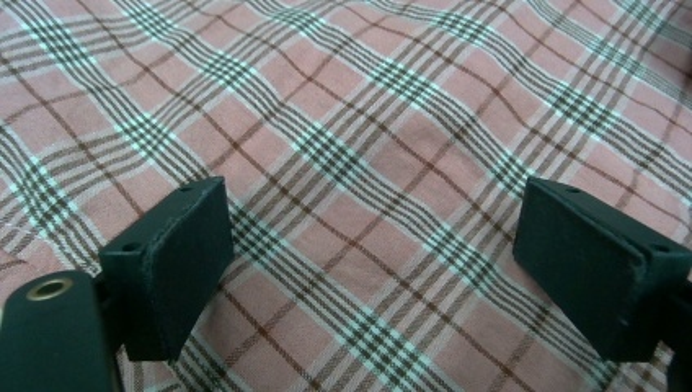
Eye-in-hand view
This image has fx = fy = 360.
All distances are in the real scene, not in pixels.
Input: Point <172, 71> to point <0, 245>, how far? No need to be exact.
Output: 3 inches
Input: How far from point <33, 95> is point <421, 250>? No need to be exact.
Output: 6 inches
Input: Depth to point <172, 71>, please. No need to be exact.
Output: 5 inches
Input: Calculate the distance from point <235, 97> to point <235, 345>. No need to be exact.
Output: 3 inches
Input: Relative to the camera, is point <235, 97> farther off than point <421, 250>?
Output: yes
